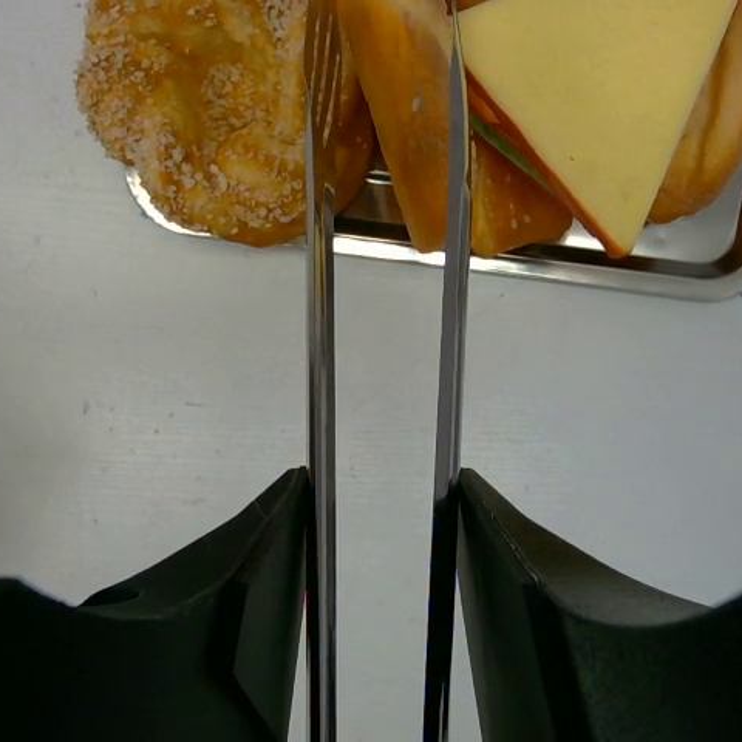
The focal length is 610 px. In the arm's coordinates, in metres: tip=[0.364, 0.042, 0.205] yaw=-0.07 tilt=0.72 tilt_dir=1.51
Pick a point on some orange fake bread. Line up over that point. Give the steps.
Orange fake bread: pixel (396, 37)
Where the gripper would land: (386, 360)
Offset right in the image: about 0.004 m
Offset up in the image: about 0.119 m
Image right, in the arm's axes = (cos(yaw), sin(yaw)) = (cos(-0.07), sin(-0.07)) = (0.998, -0.070)
Image up, in the arm's axes = (-sin(yaw), cos(yaw)) = (0.070, 0.998)
Move = offset right * image right + offset up * image up = 0.004 * (0.998, -0.070) + 0.119 * (0.070, 0.998) = (0.012, 0.118) m
Target = tip + move = (0.364, 0.042) + (0.012, 0.118) = (0.376, 0.160) m
Length of the move = sqrt(0.012^2 + 0.118^2) = 0.119 m
Lined up already (within 0.02 m)? 0.119 >= 0.02, so no
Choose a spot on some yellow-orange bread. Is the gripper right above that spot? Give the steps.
Yellow-orange bread: pixel (190, 85)
Where the gripper would land: (386, 360)
Offset right in the image: about -0.079 m
Offset up in the image: about 0.122 m
Image right, in the arm's axes = (cos(yaw), sin(yaw)) = (cos(-0.07), sin(-0.07)) = (0.998, -0.070)
Image up, in the arm's axes = (-sin(yaw), cos(yaw)) = (0.070, 0.998)
Move = offset right * image right + offset up * image up = -0.079 * (0.998, -0.070) + 0.122 * (0.070, 0.998) = (-0.070, 0.127) m
Target = tip + move = (0.364, 0.042) + (-0.070, 0.127) = (0.294, 0.169) m
Length of the move = sqrt((-0.070)^2 + 0.127^2) = 0.145 m
Lined up (within 0.02 m)? 0.145 >= 0.02, so no
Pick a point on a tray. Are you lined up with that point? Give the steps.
Tray: pixel (708, 255)
Where the gripper would land: (386, 360)
Offset right in the image: about 0.174 m
Offset up in the image: about 0.058 m
Image right, in the arm's axes = (cos(yaw), sin(yaw)) = (cos(-0.07), sin(-0.07)) = (0.998, -0.070)
Image up, in the arm's axes = (-sin(yaw), cos(yaw)) = (0.070, 0.998)
Move = offset right * image right + offset up * image up = 0.174 * (0.998, -0.070) + 0.058 * (0.070, 0.998) = (0.178, 0.046) m
Target = tip + move = (0.364, 0.042) + (0.178, 0.046) = (0.542, 0.088) m
Length of the move = sqrt(0.178^2 + 0.046^2) = 0.184 m
Lined up (within 0.02 m)? 0.184 >= 0.02, so no
